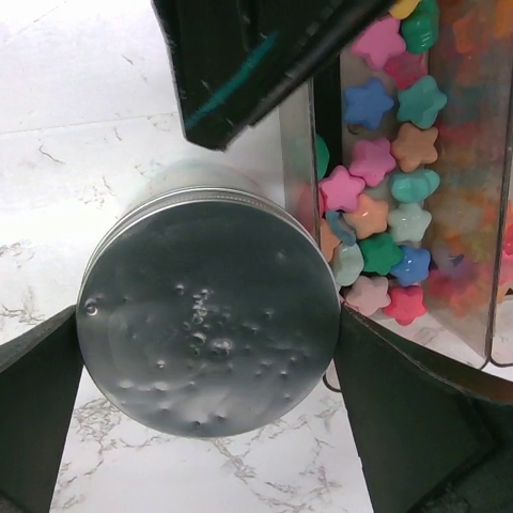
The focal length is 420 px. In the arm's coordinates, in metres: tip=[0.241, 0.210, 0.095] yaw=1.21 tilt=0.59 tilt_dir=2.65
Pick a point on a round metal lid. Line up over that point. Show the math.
Round metal lid: pixel (207, 314)
Going straight down, the gripper lands at: (208, 315)
Offset right in the image ≈ -0.002 m
Offset up in the image ≈ 0.008 m
Image right, in the arm's axes = (cos(yaw), sin(yaw)) = (cos(1.21), sin(1.21)) = (0.353, 0.936)
Image up, in the arm's axes = (-sin(yaw), cos(yaw)) = (-0.936, 0.353)
Move = offset right * image right + offset up * image up = -0.002 * (0.353, 0.936) + 0.008 * (-0.936, 0.353) = (-0.008, 0.001) m
New position = tip + move = (0.241, 0.210) + (-0.008, 0.001) = (0.233, 0.211) m
Distance to move = sqrt((-0.008)^2 + 0.001^2) = 0.008 m
Lined up before the move (within 0.02 m)? 0.008 < 0.02, so yes
